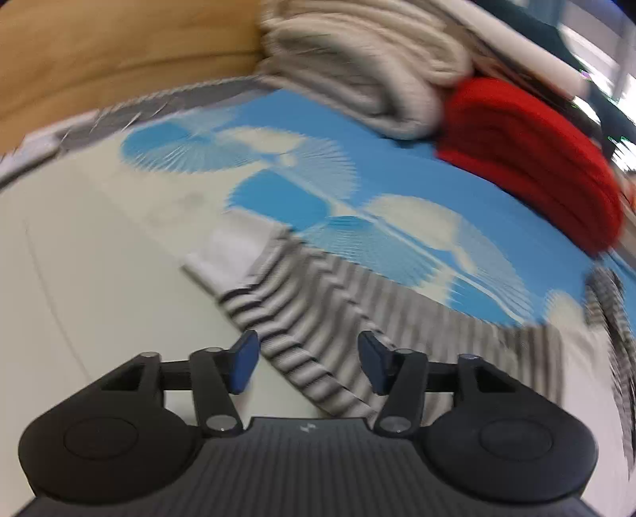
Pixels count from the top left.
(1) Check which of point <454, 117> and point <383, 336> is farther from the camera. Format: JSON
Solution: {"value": "point <454, 117>"}
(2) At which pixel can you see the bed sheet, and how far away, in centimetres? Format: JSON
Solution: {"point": [99, 278], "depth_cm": 23.6}
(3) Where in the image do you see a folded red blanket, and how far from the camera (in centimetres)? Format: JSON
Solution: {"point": [529, 159], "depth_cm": 51.0}
